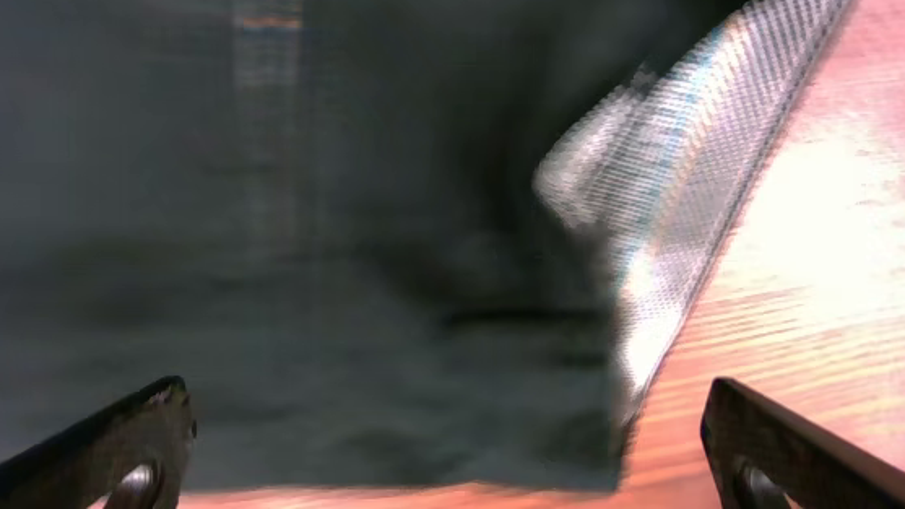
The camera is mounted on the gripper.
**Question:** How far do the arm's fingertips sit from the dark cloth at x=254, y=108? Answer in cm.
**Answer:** 10.2

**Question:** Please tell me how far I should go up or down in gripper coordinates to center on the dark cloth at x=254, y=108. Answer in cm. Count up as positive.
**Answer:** 3.4

